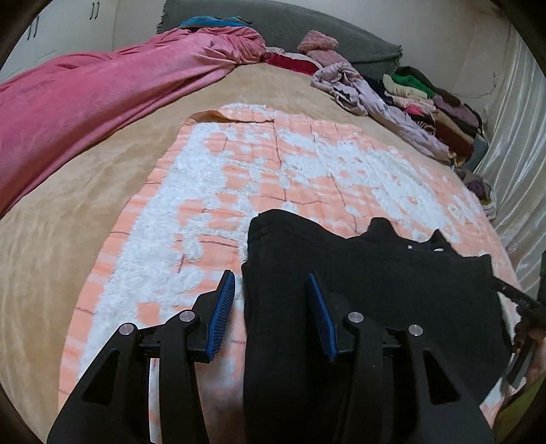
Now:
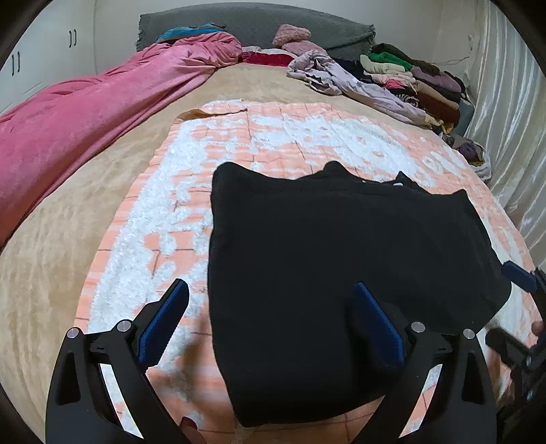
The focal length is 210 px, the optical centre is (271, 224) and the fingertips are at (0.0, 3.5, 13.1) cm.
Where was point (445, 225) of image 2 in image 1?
[472, 298]
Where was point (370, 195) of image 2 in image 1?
[418, 266]
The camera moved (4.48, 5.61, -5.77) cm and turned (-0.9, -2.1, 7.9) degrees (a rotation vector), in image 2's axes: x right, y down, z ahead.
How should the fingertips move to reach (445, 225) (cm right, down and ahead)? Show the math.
In image 1: (472, 298)
Lens distortion: too large to triangulate
Depth by eye: about 22.1 cm
Right of the camera: about 24.7 cm
Down from the camera: about 0.1 cm
Offset = (right, down, depth) - fingertips = (24.7, 0.1, 22.1) - (0.0, 3.5, 13.1) = (24.7, -3.4, 9.0) cm
Between the fingers? no
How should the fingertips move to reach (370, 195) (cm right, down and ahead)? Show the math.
In image 1: (418, 266)
Lens distortion: too large to triangulate
Depth by eye: about 23.9 cm
Right of the camera: about 12.3 cm
Down from the camera: about -3.7 cm
Offset = (right, down, depth) - fingertips = (12.3, -3.7, 23.9) - (0.0, 3.5, 13.1) = (12.3, -7.2, 10.8) cm
Between the fingers? no
